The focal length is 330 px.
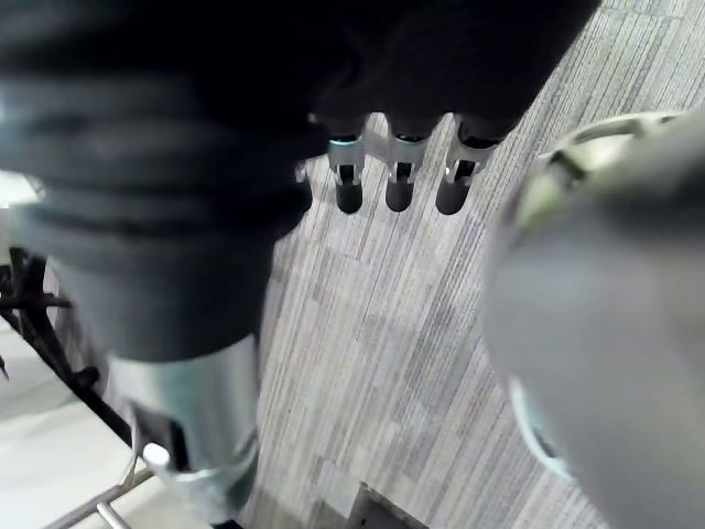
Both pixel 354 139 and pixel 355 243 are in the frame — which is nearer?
pixel 354 139

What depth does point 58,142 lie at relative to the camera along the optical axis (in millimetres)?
45

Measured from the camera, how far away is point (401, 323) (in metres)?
0.65

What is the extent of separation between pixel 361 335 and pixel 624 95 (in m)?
0.56

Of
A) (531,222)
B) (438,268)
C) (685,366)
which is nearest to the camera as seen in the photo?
(685,366)

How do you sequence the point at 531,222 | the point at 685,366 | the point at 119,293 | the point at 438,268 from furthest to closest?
the point at 438,268 → the point at 531,222 → the point at 685,366 → the point at 119,293

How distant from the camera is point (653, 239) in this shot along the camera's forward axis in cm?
8.9

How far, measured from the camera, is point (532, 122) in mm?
510

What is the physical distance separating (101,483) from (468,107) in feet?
4.17

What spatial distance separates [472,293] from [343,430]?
1.372 feet

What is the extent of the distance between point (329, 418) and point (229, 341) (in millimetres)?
755

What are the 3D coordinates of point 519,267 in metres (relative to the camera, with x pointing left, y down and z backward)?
(-0.063, -0.004, -0.120)

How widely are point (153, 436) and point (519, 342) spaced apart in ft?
0.37

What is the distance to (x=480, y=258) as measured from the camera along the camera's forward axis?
0.57m

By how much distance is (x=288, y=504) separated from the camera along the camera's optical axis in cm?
84.8

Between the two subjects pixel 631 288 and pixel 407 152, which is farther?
pixel 407 152

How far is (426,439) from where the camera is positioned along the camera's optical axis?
2.197 ft

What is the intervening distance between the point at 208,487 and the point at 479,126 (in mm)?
123

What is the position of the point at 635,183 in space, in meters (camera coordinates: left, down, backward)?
(-0.089, -0.029, -0.102)

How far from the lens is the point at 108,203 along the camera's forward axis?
1.92 inches

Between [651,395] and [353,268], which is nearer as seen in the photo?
[651,395]

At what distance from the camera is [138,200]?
0.05 m

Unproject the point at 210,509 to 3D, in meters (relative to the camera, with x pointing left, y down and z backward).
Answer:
(0.034, 0.060, -0.087)
